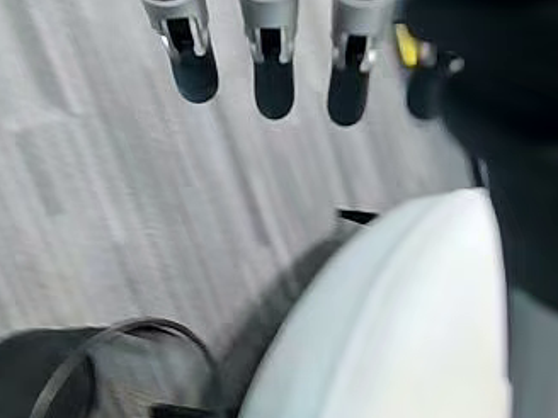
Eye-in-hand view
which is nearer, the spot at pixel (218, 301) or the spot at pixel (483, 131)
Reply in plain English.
Out of the spot at pixel (218, 301) and the spot at pixel (483, 131), closest to the camera is the spot at pixel (483, 131).
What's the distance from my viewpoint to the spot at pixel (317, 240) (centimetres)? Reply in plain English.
The photo places the spot at pixel (317, 240) at a depth of 102 centimeters.
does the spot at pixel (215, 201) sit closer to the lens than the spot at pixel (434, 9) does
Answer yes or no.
no
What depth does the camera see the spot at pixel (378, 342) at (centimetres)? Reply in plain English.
The z-distance from the camera to the spot at pixel (378, 342) is 63 centimeters.
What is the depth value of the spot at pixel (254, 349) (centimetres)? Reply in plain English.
The camera's distance to the spot at pixel (254, 349) comes out to 90 centimeters.
